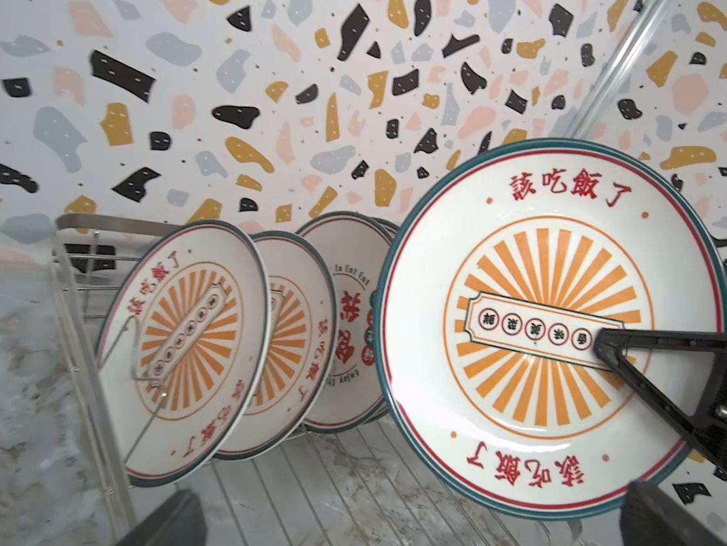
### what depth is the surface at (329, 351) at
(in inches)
12.9 in

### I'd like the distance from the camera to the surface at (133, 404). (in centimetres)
34.6 cm

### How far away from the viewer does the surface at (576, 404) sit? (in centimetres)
24.5 cm

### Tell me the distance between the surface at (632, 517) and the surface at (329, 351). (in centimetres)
25.8 cm

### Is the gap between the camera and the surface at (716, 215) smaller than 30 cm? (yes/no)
no

